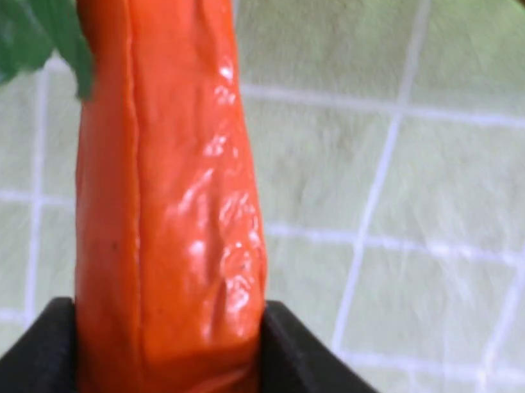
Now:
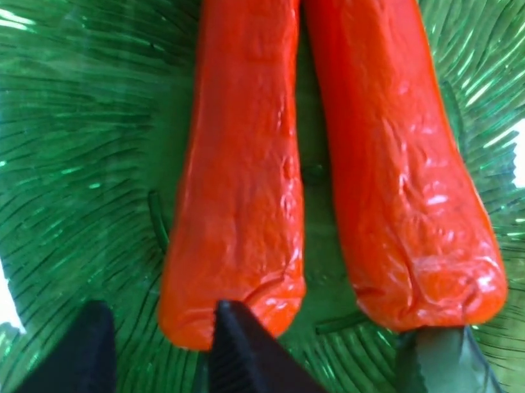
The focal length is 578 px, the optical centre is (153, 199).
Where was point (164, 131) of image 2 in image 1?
out of view
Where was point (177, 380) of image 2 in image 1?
out of view
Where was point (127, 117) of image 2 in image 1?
out of view
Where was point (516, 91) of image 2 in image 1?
out of view
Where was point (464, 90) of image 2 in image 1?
out of view
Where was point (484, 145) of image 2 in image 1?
out of view
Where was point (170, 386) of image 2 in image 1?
out of view
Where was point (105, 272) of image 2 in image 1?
out of view
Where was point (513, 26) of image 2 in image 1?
out of view
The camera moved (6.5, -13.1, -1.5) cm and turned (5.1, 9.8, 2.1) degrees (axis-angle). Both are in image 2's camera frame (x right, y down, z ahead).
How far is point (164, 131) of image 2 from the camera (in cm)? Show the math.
Same point in image 1: out of view, so can't triangulate
Depth by eye ≈ 16.8 cm
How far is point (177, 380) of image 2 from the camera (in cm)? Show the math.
Same point in image 1: out of view, so can't triangulate
Depth by eye ≈ 17.9 cm
